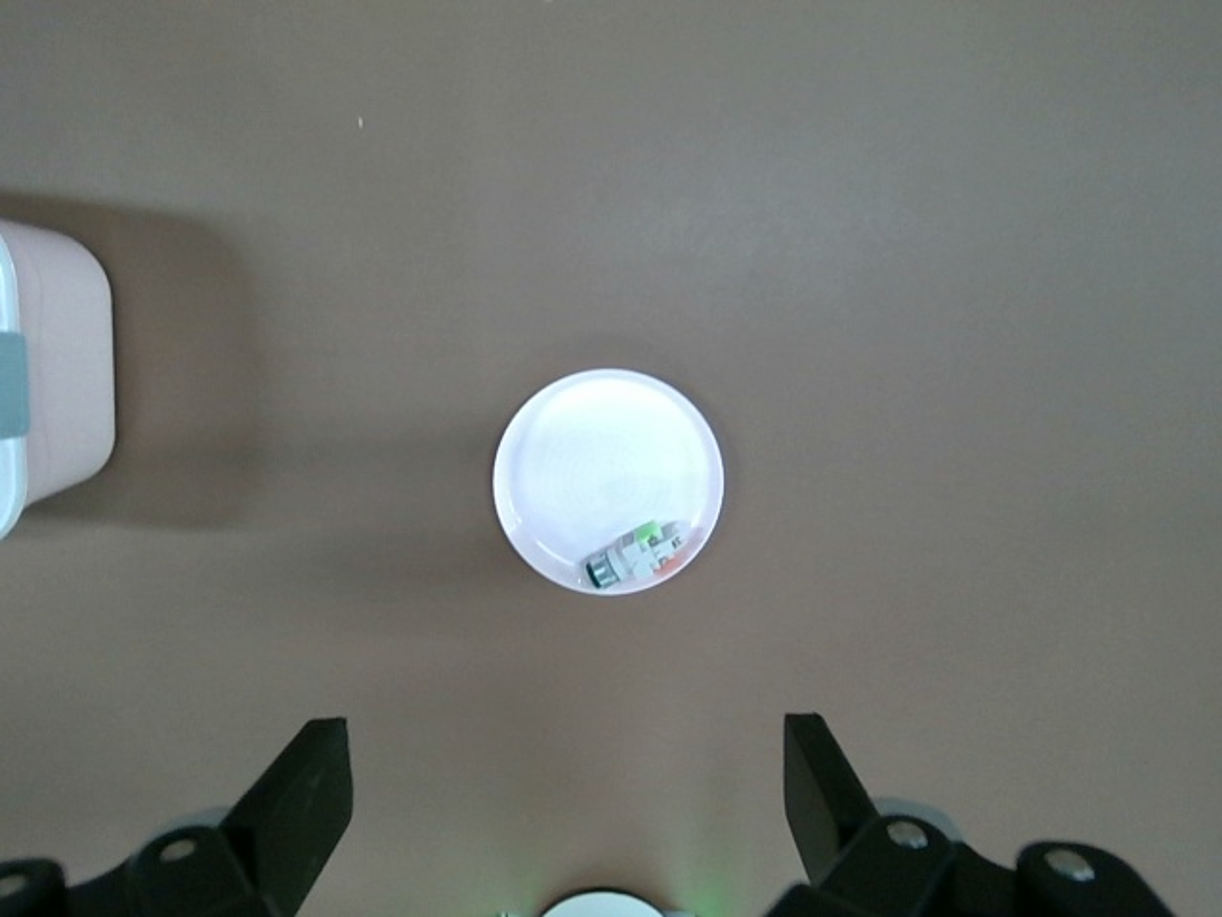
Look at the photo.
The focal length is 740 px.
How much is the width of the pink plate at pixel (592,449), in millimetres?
Approx. 187 mm.
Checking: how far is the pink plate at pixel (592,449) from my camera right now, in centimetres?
Approx. 60.3 cm.
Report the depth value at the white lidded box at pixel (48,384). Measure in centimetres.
Approx. 49.2 cm.
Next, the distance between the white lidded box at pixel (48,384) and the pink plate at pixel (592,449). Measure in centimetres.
Approx. 38.2 cm.
